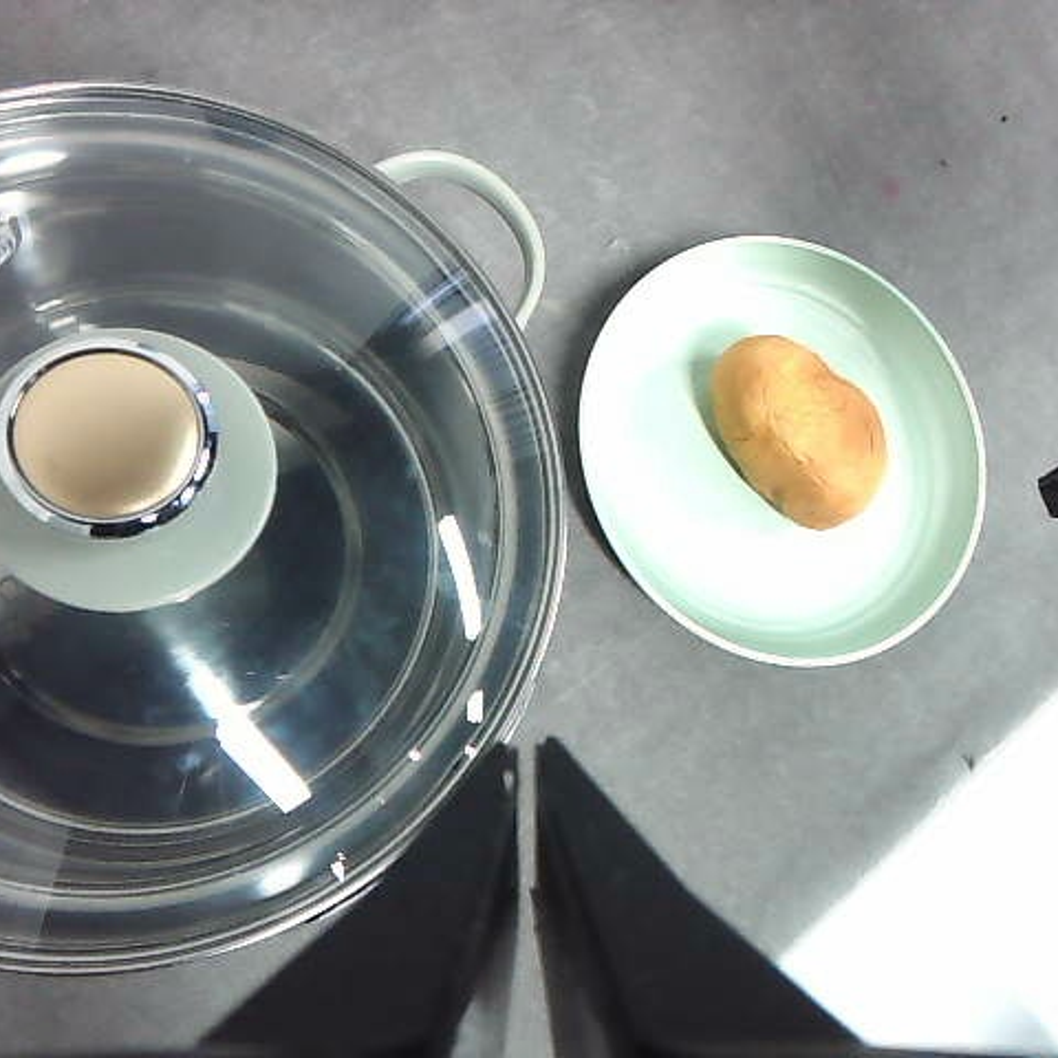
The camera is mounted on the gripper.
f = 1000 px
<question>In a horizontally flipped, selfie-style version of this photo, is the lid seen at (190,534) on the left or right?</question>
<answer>right</answer>
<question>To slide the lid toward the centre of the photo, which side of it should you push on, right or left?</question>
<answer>left</answer>
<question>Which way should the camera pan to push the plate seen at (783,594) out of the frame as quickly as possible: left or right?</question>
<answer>left</answer>
